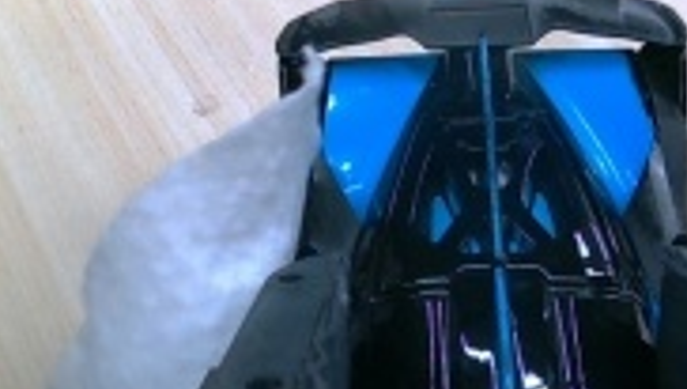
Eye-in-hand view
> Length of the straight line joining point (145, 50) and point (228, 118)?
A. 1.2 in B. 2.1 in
A
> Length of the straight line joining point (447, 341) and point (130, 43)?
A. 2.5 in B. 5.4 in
B
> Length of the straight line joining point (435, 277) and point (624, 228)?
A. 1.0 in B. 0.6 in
A
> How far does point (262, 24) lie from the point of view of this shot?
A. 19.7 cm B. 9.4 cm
A
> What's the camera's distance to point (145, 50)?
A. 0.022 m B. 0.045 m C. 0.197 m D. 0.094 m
C
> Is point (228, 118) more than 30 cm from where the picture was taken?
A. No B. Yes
A
